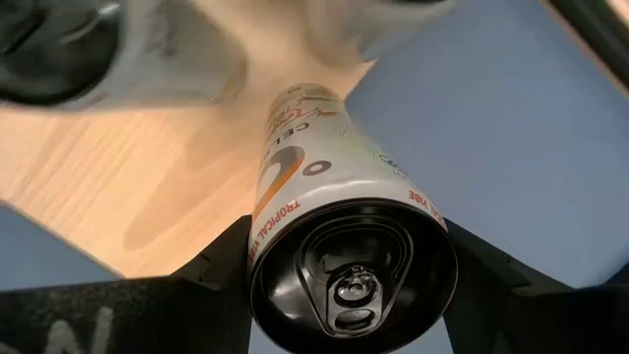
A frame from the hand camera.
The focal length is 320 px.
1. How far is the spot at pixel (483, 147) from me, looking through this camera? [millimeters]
The distance between the lens and the spot at pixel (483, 147) is 300 millimeters.
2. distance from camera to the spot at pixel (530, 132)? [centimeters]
The camera is separated from the spot at pixel (530, 132) by 29.9 centimeters.
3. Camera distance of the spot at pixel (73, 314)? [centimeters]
Looking through the camera, the spot at pixel (73, 314) is about 3.6 centimeters away.
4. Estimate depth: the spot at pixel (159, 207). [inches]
The distance between the lens and the spot at pixel (159, 207) is 10.0 inches.
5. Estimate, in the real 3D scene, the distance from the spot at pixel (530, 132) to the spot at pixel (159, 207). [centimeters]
Between the spot at pixel (530, 132) and the spot at pixel (159, 207), the distance is 33.7 centimeters.
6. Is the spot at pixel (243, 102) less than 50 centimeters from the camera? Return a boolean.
True
